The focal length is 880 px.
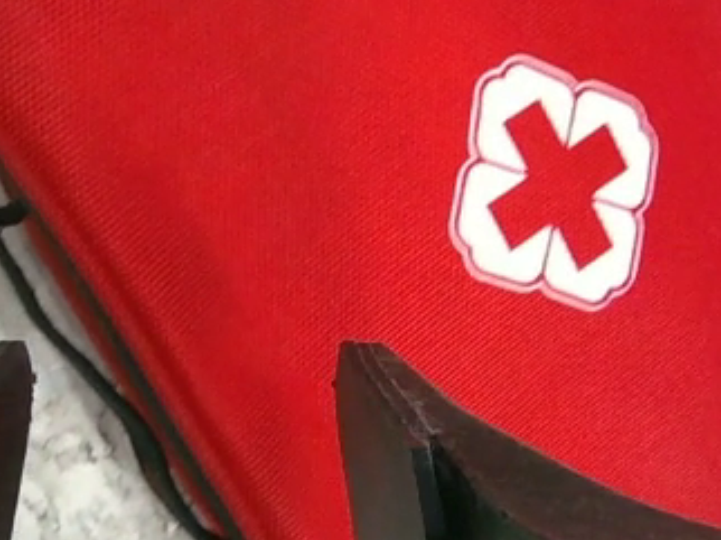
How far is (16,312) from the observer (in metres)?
0.261

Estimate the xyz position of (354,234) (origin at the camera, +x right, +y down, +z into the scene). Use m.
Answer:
(-0.002, -0.008, 0.204)

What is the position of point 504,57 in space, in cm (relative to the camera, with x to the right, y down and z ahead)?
(3.4, -5.1, 21.7)

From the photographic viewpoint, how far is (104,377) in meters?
0.272

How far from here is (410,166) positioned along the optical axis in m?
0.209

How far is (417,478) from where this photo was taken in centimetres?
9.6

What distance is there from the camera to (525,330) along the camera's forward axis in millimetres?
224

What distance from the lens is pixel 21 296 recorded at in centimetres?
26.0

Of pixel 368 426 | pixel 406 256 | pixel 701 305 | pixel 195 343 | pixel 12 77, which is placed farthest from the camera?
pixel 701 305

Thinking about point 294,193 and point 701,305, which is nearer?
point 294,193

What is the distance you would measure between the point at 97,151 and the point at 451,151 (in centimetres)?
8.3

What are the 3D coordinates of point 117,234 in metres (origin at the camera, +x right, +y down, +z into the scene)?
(-0.051, -0.008, 0.181)

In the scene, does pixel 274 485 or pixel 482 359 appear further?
pixel 482 359

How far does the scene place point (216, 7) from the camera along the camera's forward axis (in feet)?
0.610

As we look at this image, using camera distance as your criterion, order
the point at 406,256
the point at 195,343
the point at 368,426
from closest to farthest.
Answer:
1. the point at 368,426
2. the point at 195,343
3. the point at 406,256

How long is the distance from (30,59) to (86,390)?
13.2 centimetres

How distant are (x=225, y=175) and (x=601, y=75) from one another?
0.330ft

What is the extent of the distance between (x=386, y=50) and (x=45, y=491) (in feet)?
0.560

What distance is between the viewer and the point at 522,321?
22.4 centimetres

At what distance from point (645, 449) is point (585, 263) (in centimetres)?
5.1

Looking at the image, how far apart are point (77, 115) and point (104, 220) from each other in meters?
0.023

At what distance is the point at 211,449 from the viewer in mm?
192

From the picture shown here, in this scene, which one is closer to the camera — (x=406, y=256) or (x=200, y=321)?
(x=200, y=321)
